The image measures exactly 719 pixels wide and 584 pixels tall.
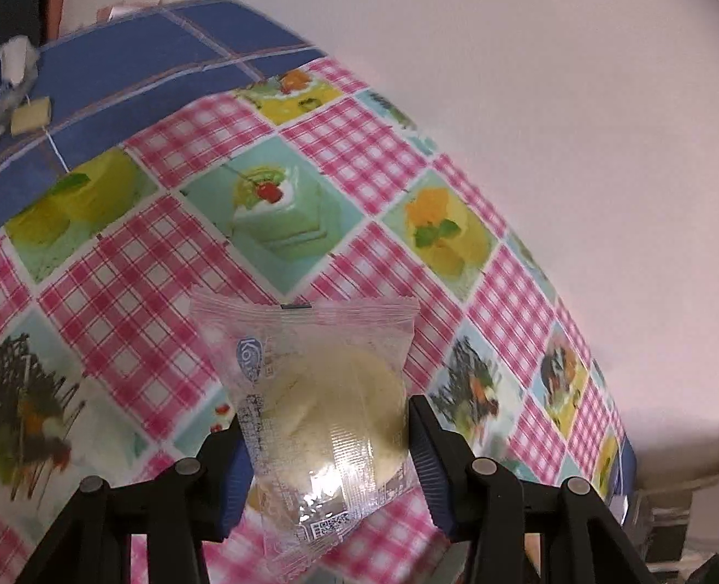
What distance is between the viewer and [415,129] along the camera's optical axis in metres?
0.377

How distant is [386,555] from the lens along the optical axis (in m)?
0.190

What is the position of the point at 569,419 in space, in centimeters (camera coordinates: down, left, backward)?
(16.1, -28.3, -36.0)

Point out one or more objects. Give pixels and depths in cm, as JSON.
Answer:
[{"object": "bun", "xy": [334, 412], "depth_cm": 9.4}]

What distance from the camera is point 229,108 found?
266mm

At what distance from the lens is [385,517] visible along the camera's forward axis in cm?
20.3

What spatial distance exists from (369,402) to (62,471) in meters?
0.183

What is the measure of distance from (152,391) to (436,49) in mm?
437

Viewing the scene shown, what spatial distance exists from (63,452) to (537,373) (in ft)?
1.446

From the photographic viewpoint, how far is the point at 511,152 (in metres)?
0.350

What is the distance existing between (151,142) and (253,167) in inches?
3.58

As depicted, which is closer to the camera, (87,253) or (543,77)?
(87,253)

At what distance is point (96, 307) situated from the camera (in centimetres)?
15.9

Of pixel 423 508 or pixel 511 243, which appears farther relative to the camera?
pixel 511 243

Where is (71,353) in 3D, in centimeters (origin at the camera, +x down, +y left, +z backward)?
(3.3, 16.8, -14.1)

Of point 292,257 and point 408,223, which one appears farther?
point 408,223

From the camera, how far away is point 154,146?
0.215 metres

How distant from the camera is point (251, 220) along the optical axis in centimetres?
23.6
